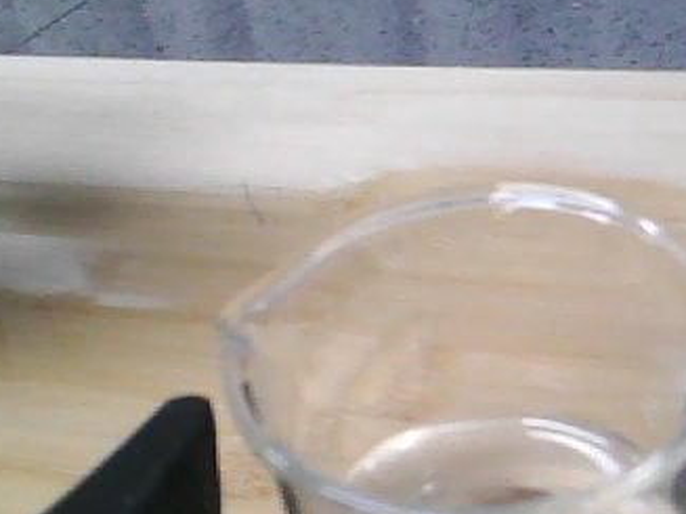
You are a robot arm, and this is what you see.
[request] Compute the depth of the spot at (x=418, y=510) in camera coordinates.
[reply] The depth is 0.123m.
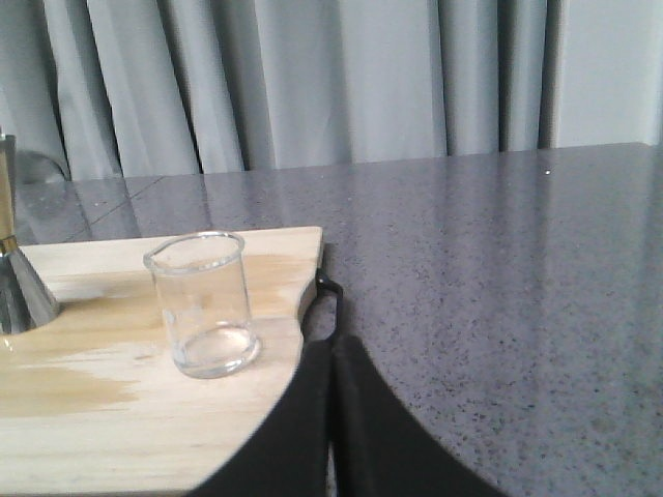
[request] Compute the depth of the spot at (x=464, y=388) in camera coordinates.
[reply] The depth is 0.252m.
